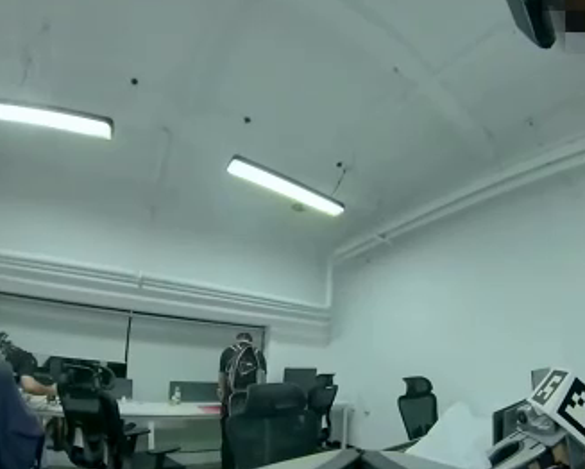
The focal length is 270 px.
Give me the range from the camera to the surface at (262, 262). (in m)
Approx. 4.031 metres
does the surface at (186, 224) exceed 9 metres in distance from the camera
Nope
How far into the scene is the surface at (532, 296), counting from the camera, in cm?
Approx. 172.3 centimetres
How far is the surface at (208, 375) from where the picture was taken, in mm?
Approx. 3274 millimetres
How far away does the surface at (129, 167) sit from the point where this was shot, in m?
Approx. 3.328 metres
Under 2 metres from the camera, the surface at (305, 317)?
Nope
